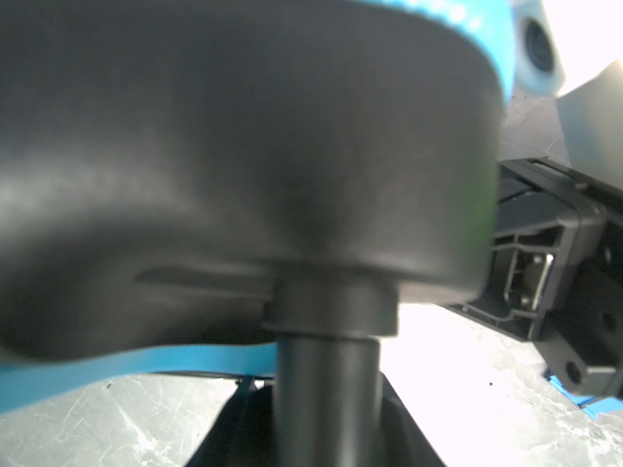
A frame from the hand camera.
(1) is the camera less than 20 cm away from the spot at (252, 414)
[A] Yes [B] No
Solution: [A]
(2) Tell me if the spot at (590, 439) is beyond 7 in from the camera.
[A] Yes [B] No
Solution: [A]
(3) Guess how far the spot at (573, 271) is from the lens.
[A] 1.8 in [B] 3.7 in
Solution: [B]
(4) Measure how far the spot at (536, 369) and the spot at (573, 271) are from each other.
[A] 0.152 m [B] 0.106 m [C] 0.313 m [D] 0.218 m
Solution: [D]
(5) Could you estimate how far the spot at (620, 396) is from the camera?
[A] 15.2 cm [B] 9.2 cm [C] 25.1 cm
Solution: [B]
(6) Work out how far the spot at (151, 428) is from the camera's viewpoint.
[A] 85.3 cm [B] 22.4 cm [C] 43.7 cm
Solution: [B]
